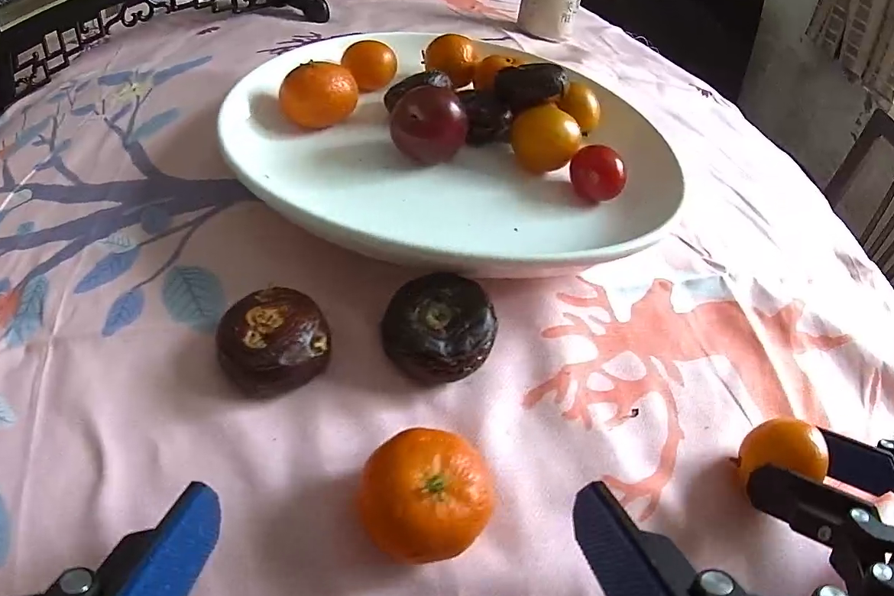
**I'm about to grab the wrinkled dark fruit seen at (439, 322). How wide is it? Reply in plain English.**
The real-world width of the wrinkled dark fruit seen at (439, 322) is close to 0.038 meters.

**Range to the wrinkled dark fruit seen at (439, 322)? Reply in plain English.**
The camera sees the wrinkled dark fruit seen at (439, 322) at a depth of 0.159 meters.

